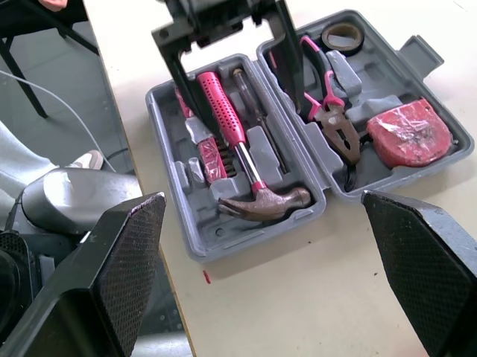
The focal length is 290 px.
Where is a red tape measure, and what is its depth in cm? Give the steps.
Position in the image: (408, 133)
Edge pixels: (376, 152), (442, 121)
Size in the image = sqrt((442 - 376)^2 + (152 - 121)^2) = 73 px
Physical size: about 5.9 cm
Distance = focal length * physical size / size in the image = 290 * 5.9 / 73 = 23.4 cm
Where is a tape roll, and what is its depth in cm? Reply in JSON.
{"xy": [343, 34], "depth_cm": 31.6}
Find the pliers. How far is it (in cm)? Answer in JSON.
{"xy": [332, 111], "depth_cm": 27.0}
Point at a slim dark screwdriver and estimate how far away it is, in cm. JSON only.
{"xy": [257, 111], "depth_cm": 29.0}
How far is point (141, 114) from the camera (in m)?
0.336
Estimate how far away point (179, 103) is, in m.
0.320
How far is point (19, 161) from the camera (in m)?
0.898
